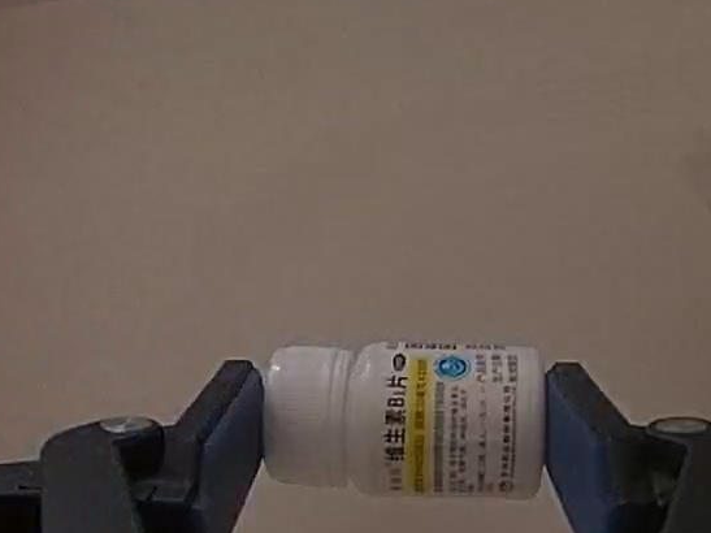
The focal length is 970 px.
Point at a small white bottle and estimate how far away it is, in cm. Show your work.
Pixel: (390, 414)
Opposite edges: (403, 496), (405, 342)
Size in pixels = sqrt((405 - 403)^2 + (496 - 342)^2) = 154 px
True size ≈ 2.4 cm
Depth = focal length * true size / size in pixels = 970 * 2.4 / 154 = 15.1 cm
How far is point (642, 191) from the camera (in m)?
0.284
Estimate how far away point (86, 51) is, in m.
0.285
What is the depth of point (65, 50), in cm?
28.4
